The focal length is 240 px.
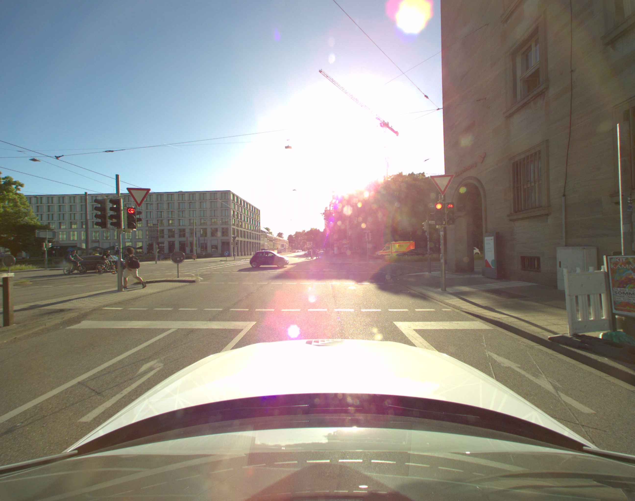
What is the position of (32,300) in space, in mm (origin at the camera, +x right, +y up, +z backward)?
(-10061, -1756, -8265)

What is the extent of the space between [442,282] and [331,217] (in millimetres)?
40871

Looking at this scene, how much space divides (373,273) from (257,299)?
9.86m

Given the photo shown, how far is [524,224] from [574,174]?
2.19 meters

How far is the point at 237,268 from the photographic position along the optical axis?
2033 cm

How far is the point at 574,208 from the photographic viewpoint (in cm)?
707

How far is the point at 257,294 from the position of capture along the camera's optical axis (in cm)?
843

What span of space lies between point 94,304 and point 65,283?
30.1ft

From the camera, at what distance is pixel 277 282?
11.4 metres

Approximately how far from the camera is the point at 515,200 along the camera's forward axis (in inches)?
362

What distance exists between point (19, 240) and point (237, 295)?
5415cm

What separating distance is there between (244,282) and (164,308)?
488 centimetres

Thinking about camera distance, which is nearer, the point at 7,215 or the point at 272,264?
the point at 272,264

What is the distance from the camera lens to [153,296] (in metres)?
8.10

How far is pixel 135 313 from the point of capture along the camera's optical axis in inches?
239

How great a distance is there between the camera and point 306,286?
34.4 ft

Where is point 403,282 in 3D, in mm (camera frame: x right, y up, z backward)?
(3864, -1552, -11204)

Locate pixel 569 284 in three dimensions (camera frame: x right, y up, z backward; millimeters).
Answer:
(3816, -539, -3661)

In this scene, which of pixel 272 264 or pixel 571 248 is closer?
pixel 571 248

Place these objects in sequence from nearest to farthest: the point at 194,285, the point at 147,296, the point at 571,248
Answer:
the point at 571,248, the point at 147,296, the point at 194,285

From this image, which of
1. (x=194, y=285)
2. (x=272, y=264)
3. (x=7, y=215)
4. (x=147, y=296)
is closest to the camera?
(x=147, y=296)

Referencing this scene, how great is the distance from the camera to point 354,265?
2237cm

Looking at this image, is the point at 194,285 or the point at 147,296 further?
the point at 194,285
